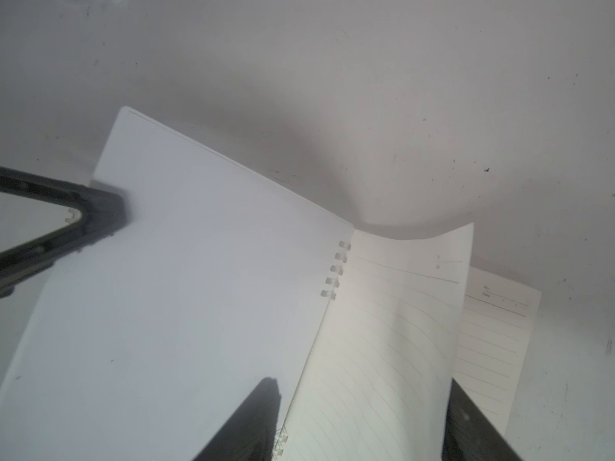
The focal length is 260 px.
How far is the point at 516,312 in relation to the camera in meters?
0.164

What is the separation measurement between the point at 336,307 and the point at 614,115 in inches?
9.10

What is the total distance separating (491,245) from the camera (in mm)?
173

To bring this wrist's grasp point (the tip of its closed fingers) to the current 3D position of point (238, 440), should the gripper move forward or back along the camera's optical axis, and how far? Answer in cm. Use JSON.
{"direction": "back", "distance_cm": 2.6}

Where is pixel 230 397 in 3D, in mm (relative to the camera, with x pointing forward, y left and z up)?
(178, 51, -105)

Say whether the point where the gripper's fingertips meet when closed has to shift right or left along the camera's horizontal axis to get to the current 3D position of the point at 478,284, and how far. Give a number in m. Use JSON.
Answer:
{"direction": "right", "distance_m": 0.109}

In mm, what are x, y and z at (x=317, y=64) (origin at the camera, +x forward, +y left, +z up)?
(232, -11, 137)

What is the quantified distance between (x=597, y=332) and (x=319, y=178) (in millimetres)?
214

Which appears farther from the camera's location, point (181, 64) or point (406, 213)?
point (181, 64)

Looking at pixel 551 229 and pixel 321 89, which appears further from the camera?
pixel 321 89

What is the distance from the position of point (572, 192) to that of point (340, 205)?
16.1cm

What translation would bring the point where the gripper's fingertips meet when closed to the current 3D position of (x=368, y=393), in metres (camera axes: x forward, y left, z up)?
(0.067, -0.027, -0.044)

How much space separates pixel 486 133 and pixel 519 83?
0.043m

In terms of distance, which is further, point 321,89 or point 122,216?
point 321,89

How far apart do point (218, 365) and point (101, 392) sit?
67 mm

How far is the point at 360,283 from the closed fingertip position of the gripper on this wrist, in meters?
0.104

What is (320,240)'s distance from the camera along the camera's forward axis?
0.659 feet

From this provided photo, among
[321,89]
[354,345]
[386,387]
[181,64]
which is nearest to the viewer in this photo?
[386,387]

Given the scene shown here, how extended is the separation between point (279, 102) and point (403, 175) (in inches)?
5.03

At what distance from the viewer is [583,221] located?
0.159 m

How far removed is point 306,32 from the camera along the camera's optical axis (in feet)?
0.785

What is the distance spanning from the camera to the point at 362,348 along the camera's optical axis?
0.174 meters

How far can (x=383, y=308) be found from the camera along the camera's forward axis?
0.569 ft

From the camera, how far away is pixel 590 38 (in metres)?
0.172

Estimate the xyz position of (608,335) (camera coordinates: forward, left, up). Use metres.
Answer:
(0.148, -0.193, -0.063)

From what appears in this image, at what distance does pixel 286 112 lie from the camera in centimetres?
23.5

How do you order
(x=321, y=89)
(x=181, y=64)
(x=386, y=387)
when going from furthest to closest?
(x=181, y=64) > (x=321, y=89) > (x=386, y=387)
